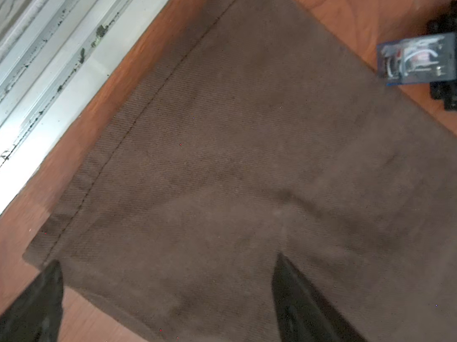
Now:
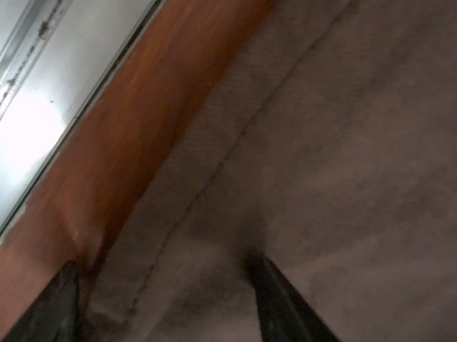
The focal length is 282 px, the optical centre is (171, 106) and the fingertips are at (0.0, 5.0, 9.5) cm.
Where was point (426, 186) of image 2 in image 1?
[233, 162]
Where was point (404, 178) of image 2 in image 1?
[221, 156]
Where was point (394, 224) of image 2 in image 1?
[218, 181]
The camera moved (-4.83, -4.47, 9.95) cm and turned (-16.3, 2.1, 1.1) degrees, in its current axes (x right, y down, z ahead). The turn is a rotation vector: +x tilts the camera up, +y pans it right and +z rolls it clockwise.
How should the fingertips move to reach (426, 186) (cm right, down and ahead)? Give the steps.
Match in image 1: (233, 162)
Lens distortion: small
With the camera's turn undone = (233, 162) rotated by (16.3, -2.1, -1.1) degrees = (222, 80)
Parallax in x = 222 - 426 = -204 px
Pixels from centre = 222 - 171 = 51 px
Depth = (focal length · move right - pixels from centre · move ahead) / parallax = (282 · (-4.83) - 51 · 9.95) / (-204) = (-1362.06 - 507.45) / (-204) = -1869.51 / (-204) = 9.2 cm
Right of the camera ≈ 8.3 cm
Down from the camera ≈ 2.4 cm
Offset = (right, down, depth) - fingertips = (8.3, 2.4, 9.2) - (0.0, 5.0, 9.5) = (8.3, -2.6, -0.3) cm
Between the fingers? no
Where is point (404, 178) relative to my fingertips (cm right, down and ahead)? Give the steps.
Match in image 1: (221, 156)
Lens distortion: small
With the camera's turn undone = (221, 156) rotated by (16.3, -2.1, -1.1) degrees = (210, 74)
Parallax in x = 210 - 404 = -194 px
Pixels from centre = 210 - 171 = 39 px
Depth = (focal length · move right - pixels from centre · move ahead) / parallax = (282 · (-4.83) - 39 · 9.95) / (-194) = (-1362.06 - 388.05) / (-194) = -1750.11 / (-194) = 9.0 cm
Right of the camera = (x - centre x) · depth / focal length = (404 - 171) · 9.0 / 282 = 7.4 cm
Down from the camera = (y - centre y) · depth / focal length = (178 - 106) · 9.0 / 282 = 2.3 cm
Offset = (right, down, depth) - fingertips = (7.4, 2.3, 9.0) - (0.0, 5.0, 9.5) = (7.4, -2.7, -0.5) cm
Between the fingers? no
